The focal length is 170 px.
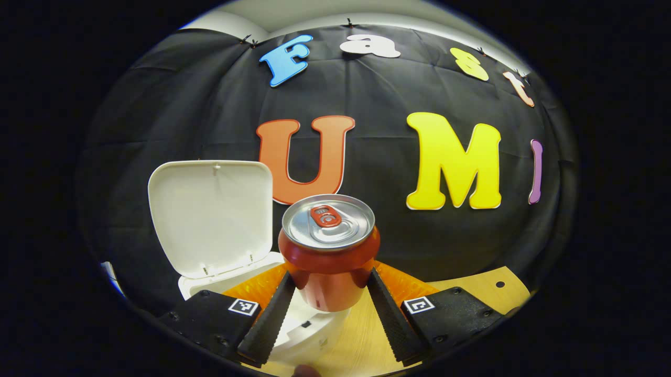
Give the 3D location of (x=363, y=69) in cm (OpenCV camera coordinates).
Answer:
(9.6, -46.2, 40.4)

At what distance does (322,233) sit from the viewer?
0.09m

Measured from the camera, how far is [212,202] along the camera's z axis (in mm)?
171

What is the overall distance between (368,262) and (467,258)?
539 millimetres

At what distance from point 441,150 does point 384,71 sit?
0.34 metres

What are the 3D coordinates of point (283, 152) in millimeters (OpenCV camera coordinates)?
(-144, -133, 454)

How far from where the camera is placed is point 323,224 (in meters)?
0.09

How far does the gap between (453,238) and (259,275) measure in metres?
0.49

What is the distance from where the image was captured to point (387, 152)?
40.7cm

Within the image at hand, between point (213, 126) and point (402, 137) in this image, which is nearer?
point (402, 137)

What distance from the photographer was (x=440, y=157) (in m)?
0.37

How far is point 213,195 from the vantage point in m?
0.17

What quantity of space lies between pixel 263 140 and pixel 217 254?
401 mm

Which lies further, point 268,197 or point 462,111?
point 462,111

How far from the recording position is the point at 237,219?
21.0 centimetres

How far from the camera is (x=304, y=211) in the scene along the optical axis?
104mm

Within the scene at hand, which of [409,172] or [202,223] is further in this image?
[409,172]

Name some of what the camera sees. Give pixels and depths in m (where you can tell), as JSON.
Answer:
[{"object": "white garbage bin", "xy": [304, 330]}, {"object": "wooden table", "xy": [493, 288]}, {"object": "red pop can", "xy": [328, 251], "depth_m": 0.083}]
